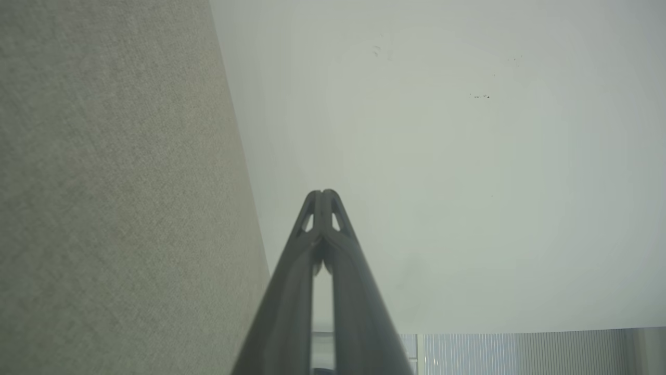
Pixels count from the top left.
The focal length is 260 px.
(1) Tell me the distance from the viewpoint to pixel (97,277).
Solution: about 14.3 cm
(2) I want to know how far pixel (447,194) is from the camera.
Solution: about 73.9 cm
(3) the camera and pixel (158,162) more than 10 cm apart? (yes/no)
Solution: yes
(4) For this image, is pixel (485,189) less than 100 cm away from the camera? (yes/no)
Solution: yes
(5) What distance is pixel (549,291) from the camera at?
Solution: about 87.3 cm
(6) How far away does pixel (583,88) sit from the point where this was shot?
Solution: about 56.2 cm
